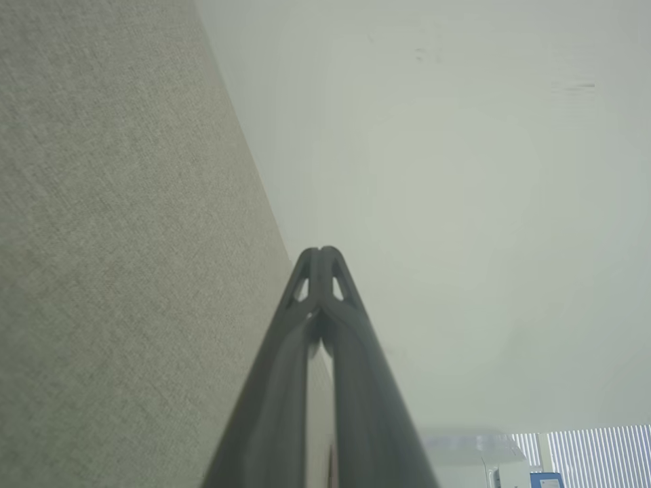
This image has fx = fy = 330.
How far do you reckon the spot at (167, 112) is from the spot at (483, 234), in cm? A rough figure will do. Looks like 50cm.
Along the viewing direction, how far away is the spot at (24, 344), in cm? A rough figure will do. Roughly 13cm from the viewpoint.
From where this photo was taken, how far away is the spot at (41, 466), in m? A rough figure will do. That's 0.14m.
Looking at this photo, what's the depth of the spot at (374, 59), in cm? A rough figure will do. Looks like 47cm.
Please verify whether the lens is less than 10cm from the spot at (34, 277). No.
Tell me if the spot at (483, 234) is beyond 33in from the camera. No.
